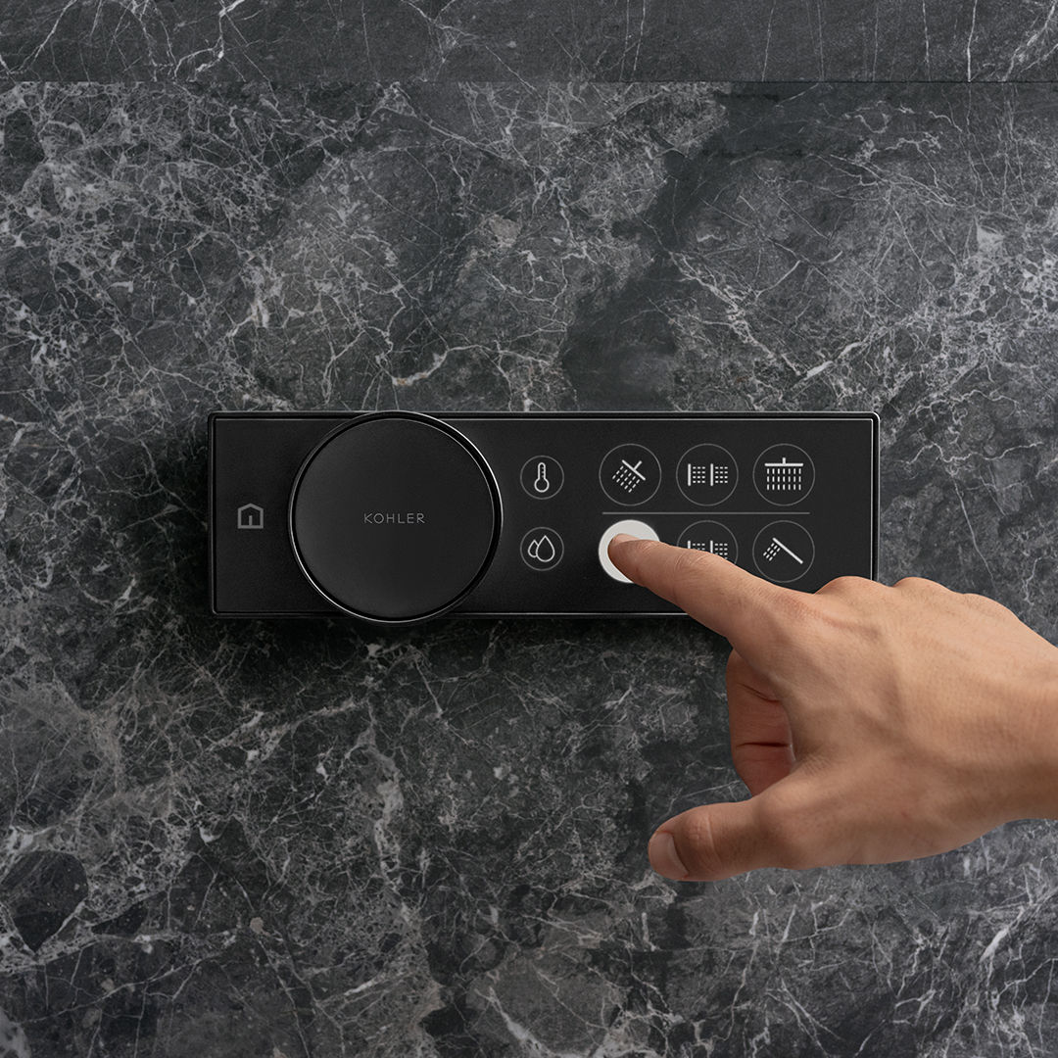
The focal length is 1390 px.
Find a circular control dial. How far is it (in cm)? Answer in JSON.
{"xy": [394, 517], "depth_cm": 50.7}
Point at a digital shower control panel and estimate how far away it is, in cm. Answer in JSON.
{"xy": [521, 506], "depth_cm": 51.5}
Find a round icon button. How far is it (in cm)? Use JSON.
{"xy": [710, 540], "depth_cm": 51.4}
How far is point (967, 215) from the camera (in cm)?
54.0
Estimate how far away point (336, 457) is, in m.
0.507
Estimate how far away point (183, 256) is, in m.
0.533
